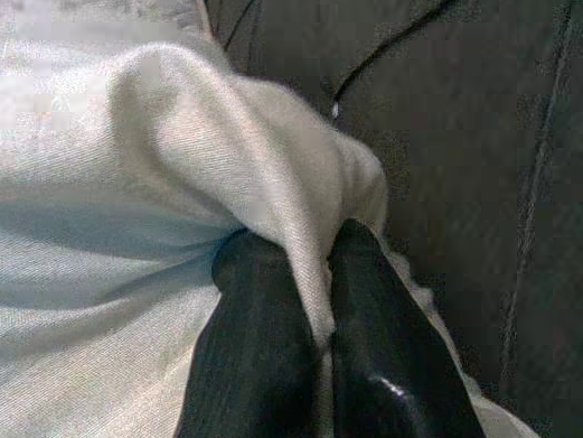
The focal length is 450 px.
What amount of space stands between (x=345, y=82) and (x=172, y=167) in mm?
252

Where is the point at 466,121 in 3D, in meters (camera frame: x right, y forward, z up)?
(0.077, 0.206, 0.043)

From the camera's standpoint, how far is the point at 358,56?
292 mm

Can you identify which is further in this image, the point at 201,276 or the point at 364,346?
the point at 201,276

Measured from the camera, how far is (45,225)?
83 millimetres

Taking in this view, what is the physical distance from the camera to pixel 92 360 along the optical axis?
9.1 centimetres

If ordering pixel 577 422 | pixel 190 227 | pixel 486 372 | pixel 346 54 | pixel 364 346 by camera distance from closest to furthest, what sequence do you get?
1. pixel 364 346
2. pixel 190 227
3. pixel 577 422
4. pixel 486 372
5. pixel 346 54

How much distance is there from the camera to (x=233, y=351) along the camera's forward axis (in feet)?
0.196

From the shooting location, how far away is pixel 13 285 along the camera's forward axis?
0.289 feet

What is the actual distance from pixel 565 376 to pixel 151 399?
141mm

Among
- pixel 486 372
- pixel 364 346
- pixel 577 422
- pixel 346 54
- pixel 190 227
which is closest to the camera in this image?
pixel 364 346

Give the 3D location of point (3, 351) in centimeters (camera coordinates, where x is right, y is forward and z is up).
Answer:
(-5.9, 9.0, -2.7)

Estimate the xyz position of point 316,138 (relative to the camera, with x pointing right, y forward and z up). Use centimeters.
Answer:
(0.4, 8.3, 1.5)

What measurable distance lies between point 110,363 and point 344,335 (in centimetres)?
5.3

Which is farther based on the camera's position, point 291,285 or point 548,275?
point 548,275

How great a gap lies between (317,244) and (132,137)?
3.4 centimetres

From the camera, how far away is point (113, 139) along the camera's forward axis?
7.0cm

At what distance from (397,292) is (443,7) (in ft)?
0.659

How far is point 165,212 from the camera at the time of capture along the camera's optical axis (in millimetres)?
81

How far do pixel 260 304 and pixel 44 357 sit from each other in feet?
0.186

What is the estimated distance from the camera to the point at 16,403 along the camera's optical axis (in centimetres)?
9.0

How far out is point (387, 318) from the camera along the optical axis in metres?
0.063

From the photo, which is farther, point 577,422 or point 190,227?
point 577,422
